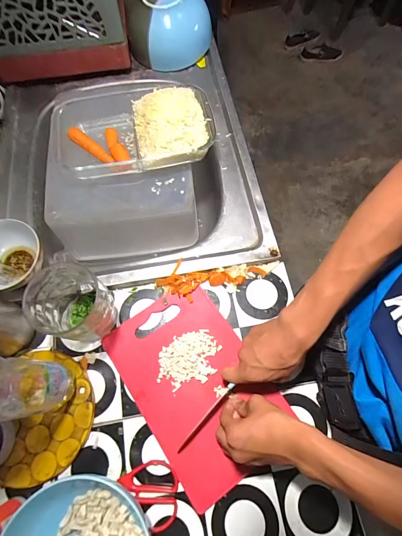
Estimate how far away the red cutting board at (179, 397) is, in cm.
42.8
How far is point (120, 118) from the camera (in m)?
0.463
